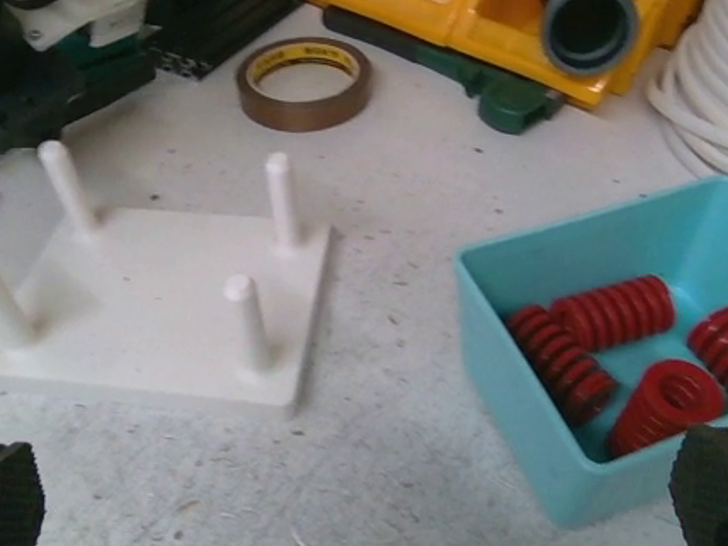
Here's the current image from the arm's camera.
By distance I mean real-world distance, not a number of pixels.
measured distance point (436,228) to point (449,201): 2.6 centimetres
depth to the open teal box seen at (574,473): 22.8 centimetres
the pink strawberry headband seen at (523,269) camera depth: not in frame
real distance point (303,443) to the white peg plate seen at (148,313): 10.6 centimetres
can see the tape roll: yep
